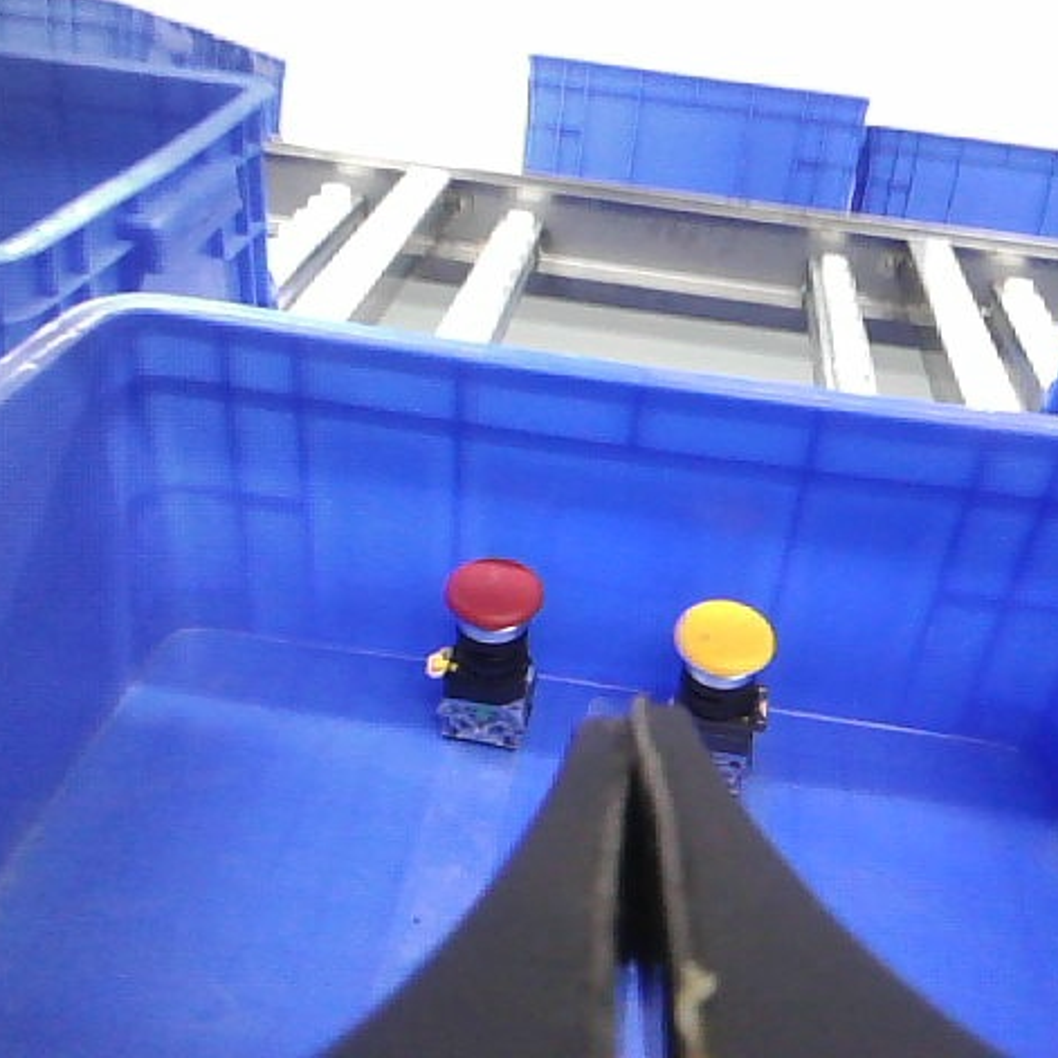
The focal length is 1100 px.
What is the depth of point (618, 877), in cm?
8.5
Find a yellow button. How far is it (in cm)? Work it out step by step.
Location: (722, 636)
Edges: (675, 639), (773, 639)
Size in the image = 773 - 675 = 98 px
Actual size ≈ 3.7 cm
Distance from the camera = focal length * actual size / size in the image = 1100 * 3.7 / 98 = 41.5 cm
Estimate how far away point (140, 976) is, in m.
0.353
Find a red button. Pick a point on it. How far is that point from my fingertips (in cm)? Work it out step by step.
Where the fingertips would meet: pixel (635, 795), depth ≈ 11.7 cm
Red button: pixel (497, 596), depth ≈ 41.4 cm
Forward = object depth - fingertip depth = 41.4 - 11.7 = 29.7 cm
Right of the fingertips ≈ -5.0 cm
Down from the fingertips ≈ 0.6 cm
Distance = sqrt(forward^2 + right^2 + down^2) = sqrt(29.7^2 + (-5.0)^2 + 0.6^2) = 30.1 cm
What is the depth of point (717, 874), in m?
0.082
